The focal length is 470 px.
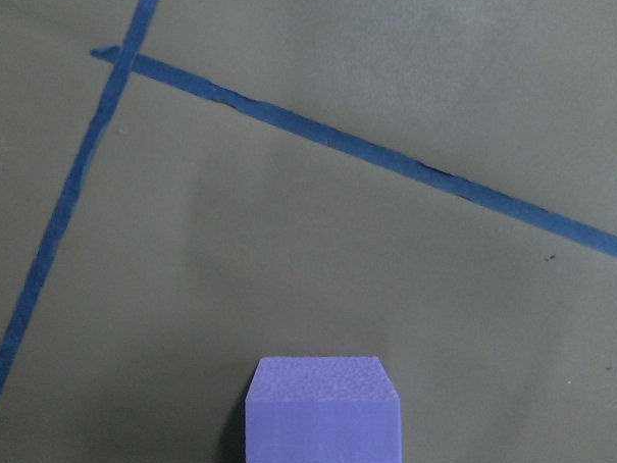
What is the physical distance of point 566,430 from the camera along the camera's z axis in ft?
0.798

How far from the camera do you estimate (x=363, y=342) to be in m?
0.243

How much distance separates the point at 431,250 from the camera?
0.242 m

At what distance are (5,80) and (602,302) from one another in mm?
328

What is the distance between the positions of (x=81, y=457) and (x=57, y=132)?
0.169 m

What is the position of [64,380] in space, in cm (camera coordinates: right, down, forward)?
(-12.6, 7.7, 24.2)

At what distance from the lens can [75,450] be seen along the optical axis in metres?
0.243

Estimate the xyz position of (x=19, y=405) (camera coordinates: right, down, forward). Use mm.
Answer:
(-149, 90, 242)

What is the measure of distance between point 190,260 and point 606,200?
0.216 meters

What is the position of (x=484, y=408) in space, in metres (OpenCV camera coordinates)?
(0.090, 0.091, 0.243)

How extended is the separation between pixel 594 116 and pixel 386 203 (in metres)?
0.116

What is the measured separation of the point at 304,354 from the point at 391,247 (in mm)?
71

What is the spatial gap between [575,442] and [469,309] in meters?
0.087

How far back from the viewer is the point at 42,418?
0.242 meters

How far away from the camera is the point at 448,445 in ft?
0.797

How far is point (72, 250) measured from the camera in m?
0.242

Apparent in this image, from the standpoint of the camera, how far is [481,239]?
9.55 inches

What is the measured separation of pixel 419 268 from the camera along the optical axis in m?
0.242
